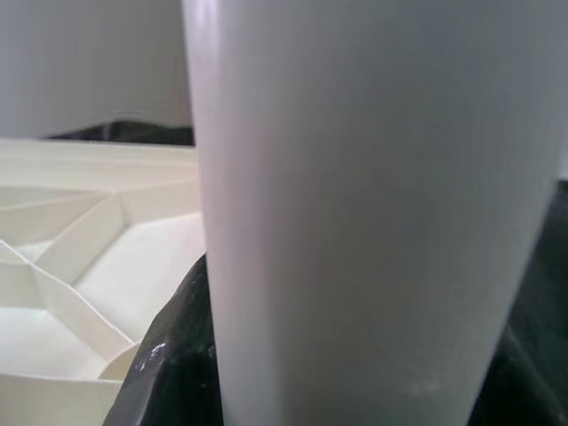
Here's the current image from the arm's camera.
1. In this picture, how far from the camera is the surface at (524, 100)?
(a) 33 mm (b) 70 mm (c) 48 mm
c
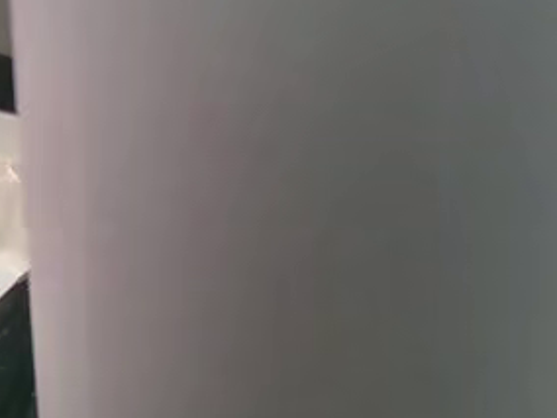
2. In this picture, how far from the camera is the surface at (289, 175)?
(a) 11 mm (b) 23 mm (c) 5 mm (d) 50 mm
d
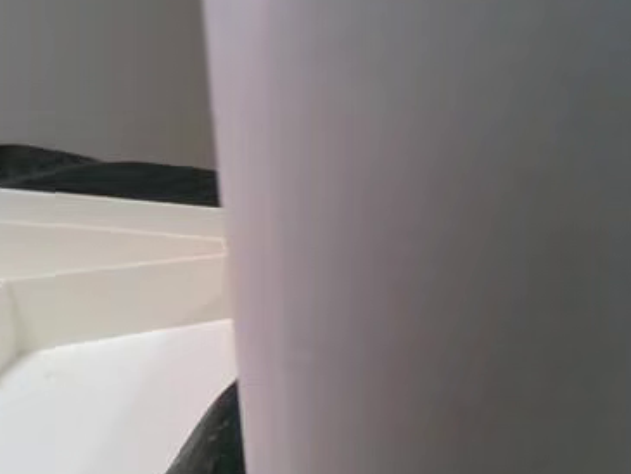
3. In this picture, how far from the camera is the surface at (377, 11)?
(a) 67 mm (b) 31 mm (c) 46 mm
c
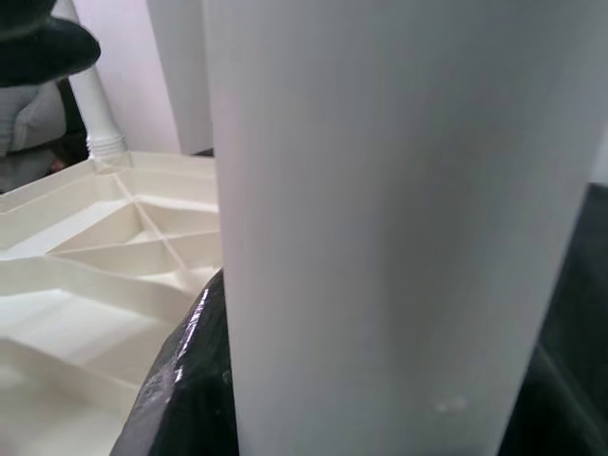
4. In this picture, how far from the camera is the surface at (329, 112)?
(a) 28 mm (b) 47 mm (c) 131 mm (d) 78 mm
b
